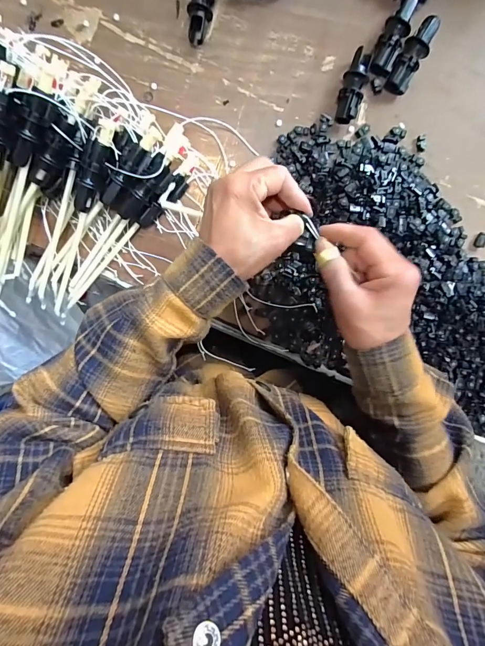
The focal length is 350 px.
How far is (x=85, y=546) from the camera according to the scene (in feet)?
0.531

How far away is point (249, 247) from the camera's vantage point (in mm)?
259

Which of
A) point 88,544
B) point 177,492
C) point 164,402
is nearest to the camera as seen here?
point 88,544

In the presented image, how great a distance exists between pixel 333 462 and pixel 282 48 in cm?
39.8

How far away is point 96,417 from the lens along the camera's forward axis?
10.85 inches

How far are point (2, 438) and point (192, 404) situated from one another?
0.429ft

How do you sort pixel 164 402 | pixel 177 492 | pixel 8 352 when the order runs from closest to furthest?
pixel 177 492 → pixel 164 402 → pixel 8 352

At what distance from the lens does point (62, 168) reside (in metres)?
0.341

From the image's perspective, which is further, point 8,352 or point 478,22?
point 8,352

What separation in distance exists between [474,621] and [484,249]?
32.4cm

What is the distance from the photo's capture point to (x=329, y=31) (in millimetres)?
361

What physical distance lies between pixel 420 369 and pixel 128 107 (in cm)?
36.8

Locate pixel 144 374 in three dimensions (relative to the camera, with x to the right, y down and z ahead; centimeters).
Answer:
(-7.9, 4.1, 28.3)

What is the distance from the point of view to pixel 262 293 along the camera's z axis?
38.5 centimetres

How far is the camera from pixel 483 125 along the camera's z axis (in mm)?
367

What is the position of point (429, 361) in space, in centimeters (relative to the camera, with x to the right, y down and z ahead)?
(19.6, 4.0, 37.0)

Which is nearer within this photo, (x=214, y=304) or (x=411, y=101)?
(x=214, y=304)

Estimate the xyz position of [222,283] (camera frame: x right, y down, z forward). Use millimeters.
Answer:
(-15, -29, 261)

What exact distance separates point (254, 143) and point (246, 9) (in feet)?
0.433

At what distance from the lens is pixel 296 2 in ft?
1.180

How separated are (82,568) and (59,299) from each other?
296mm

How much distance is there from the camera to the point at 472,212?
0.368 m

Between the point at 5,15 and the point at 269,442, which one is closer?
the point at 269,442
